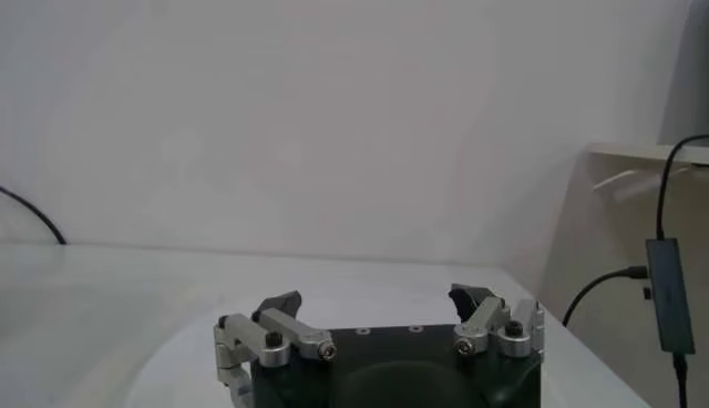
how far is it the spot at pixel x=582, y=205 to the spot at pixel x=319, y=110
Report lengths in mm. around 459 millimetres
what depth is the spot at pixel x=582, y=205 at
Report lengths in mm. around 604 millimetres
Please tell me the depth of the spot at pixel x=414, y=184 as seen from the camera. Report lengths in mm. around 591 millimetres
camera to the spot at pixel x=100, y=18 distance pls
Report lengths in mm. around 520 millimetres
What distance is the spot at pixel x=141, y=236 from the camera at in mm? around 603 millimetres
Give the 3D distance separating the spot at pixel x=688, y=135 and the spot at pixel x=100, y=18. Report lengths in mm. around 919 millimetres
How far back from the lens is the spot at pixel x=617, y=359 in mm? around 600 millimetres
